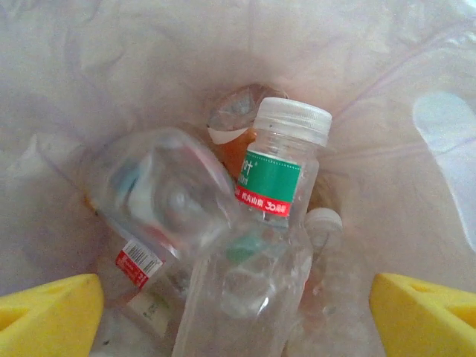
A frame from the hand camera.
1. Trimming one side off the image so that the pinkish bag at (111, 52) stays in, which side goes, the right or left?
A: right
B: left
A
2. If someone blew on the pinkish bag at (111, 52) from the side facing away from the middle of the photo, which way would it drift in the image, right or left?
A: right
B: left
A
